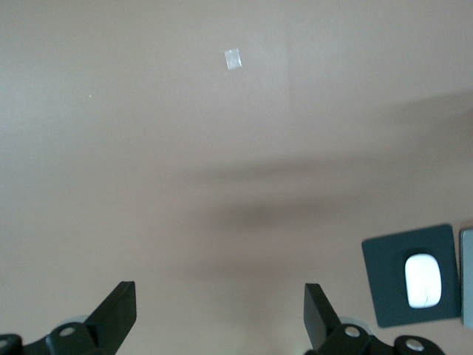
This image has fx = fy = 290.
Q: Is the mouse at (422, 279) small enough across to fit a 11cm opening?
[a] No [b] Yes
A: [b] Yes
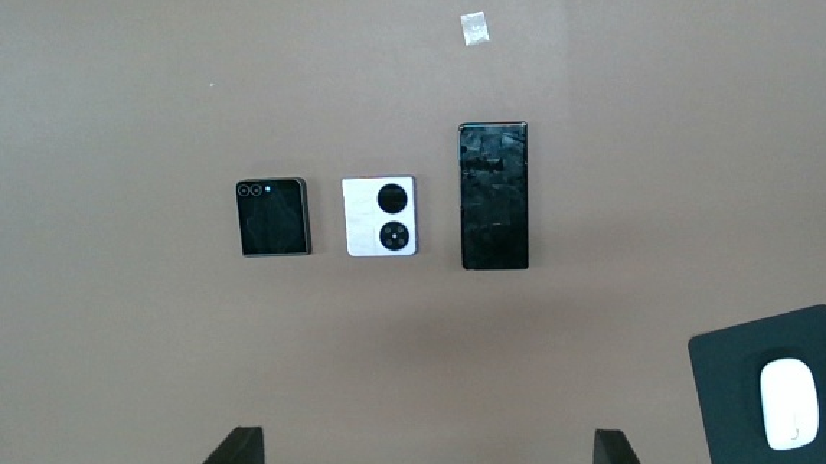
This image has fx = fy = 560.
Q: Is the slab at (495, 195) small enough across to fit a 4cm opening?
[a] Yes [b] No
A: [b] No
